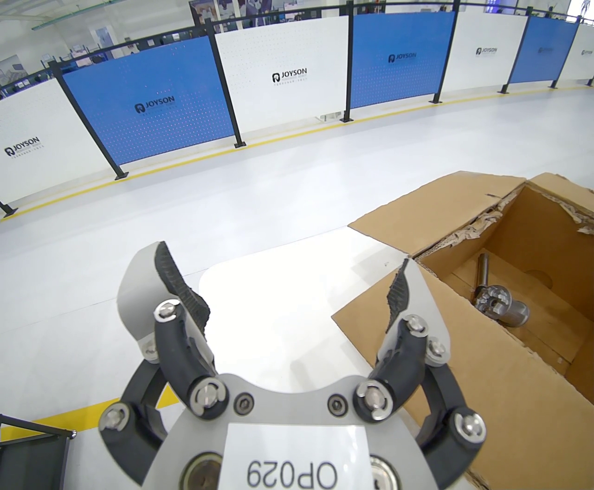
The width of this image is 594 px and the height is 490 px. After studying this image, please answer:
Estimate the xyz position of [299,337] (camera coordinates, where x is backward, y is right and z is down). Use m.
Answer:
(-0.653, 0.033, 0.256)

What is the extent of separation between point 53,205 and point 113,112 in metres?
1.186

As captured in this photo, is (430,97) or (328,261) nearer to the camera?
(328,261)

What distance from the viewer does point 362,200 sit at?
1.692 meters

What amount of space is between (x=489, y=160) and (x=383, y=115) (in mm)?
1557

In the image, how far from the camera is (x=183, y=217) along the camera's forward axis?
1.777m

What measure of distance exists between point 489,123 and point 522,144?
58.1cm

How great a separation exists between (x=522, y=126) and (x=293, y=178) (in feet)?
9.714

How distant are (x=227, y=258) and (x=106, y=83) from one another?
2.135 metres

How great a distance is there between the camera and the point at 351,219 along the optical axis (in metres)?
1.550

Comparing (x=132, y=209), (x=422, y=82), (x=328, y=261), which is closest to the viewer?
(x=328, y=261)

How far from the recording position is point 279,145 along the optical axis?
259.5 centimetres

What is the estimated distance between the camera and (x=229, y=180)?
83.87 inches

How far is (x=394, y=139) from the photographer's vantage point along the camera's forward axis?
7.942ft

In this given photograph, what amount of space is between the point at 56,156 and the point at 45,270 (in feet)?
4.732

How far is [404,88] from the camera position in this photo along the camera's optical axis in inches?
110.69

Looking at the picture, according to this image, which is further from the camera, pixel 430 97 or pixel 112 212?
pixel 430 97

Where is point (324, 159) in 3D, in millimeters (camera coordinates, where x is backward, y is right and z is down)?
(-2236, 366, -916)

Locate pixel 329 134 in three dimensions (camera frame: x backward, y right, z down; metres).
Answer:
(-2.681, 0.509, -1.411)

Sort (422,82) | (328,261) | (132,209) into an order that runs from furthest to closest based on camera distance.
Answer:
(422,82), (132,209), (328,261)

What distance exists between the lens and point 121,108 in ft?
6.815

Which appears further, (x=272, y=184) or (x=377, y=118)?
(x=377, y=118)

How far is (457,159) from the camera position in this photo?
2.013 meters
